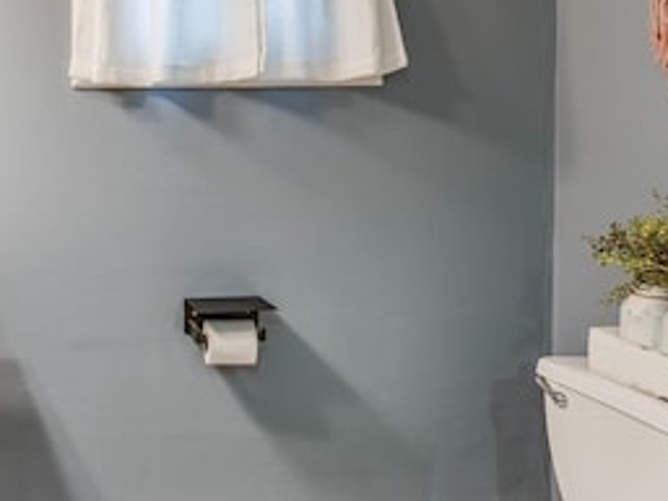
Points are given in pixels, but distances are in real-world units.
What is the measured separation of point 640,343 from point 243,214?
92cm

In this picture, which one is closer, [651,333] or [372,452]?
[651,333]

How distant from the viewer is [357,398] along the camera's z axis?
2517mm

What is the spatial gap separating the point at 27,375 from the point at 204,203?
1.88 feet

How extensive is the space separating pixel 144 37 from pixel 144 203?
0.38 m

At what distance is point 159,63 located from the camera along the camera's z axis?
7.26 feet

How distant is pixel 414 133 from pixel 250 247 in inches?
18.8

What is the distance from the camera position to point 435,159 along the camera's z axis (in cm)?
251

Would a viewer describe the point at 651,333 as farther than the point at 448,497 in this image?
No

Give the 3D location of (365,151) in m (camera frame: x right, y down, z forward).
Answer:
(0.07, -0.24, 2.46)

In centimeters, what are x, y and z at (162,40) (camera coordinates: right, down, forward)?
(-38, -46, 221)

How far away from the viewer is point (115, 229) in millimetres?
2333

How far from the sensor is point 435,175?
2.51 m

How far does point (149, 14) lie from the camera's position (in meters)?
2.23

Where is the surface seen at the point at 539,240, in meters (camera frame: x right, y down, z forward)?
(0.49, -0.03, 2.59)

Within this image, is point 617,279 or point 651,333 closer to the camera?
point 651,333

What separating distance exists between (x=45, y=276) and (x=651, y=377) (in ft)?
4.23

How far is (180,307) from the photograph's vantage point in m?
2.38

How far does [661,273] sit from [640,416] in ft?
0.87

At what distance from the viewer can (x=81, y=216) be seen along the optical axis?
2.31 metres

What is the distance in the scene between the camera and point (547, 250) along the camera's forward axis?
8.53 ft
